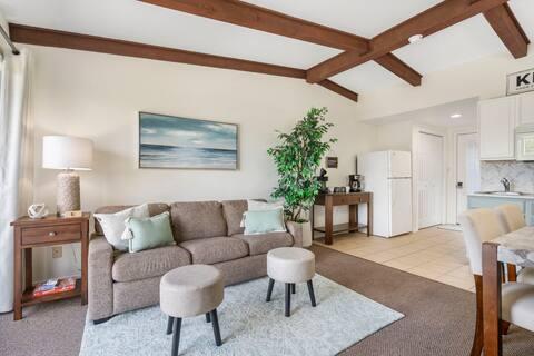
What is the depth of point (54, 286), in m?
2.377
